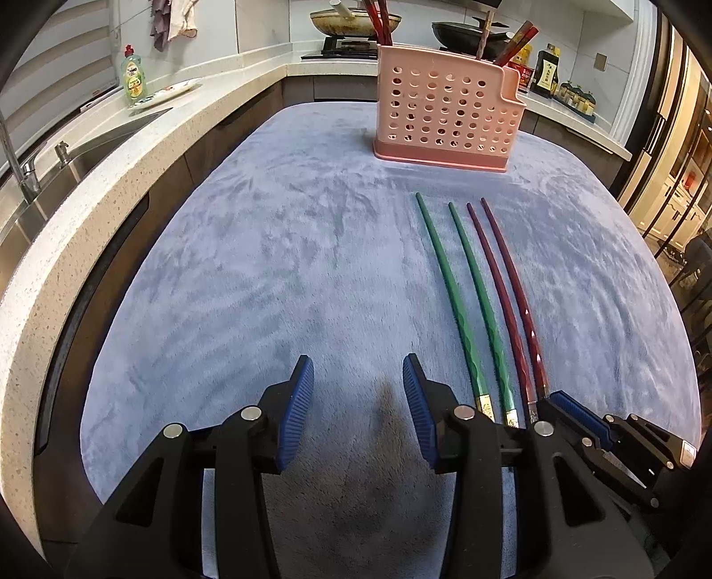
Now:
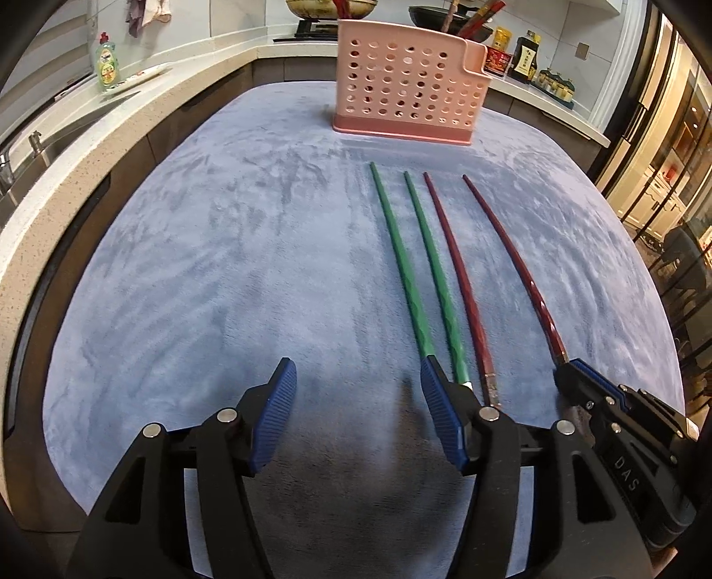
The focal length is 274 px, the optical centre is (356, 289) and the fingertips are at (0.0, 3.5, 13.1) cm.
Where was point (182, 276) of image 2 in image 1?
[238, 307]
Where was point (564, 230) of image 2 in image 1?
[595, 258]
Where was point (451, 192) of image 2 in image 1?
[493, 224]
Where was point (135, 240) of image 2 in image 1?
[182, 265]
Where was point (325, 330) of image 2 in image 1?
[387, 364]
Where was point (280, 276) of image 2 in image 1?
[340, 310]
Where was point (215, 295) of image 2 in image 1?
[277, 329]
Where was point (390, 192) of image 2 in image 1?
[437, 225]
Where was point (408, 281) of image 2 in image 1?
[461, 315]
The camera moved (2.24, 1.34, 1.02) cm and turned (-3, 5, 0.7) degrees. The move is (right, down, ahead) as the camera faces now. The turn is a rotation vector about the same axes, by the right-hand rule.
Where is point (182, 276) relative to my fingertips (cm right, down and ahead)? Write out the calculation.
Same point in image 1: (238, 307)
Lens distortion: too large to triangulate
Depth by eye ≈ 16.2 cm
Right of the camera ≈ -12.0 cm
Down from the camera ≈ -0.8 cm
Offset = (right, down, depth) − fingertips = (-12.0, -0.8, 16.2) − (0.0, 3.5, 13.1) = (-12.0, -4.3, 3.1) cm
Between the fingers? no
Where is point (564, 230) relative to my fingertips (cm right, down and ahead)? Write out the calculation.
Same point in image 1: (595, 258)
Lens distortion: too large to triangulate
Depth by eye ≈ 23.1 cm
Right of the camera ≈ 22.7 cm
Down from the camera ≈ -6.3 cm
Offset = (right, down, depth) − fingertips = (22.7, -6.3, 23.1) − (0.0, 3.5, 13.1) = (22.7, -9.8, 10.0) cm
Between the fingers? no
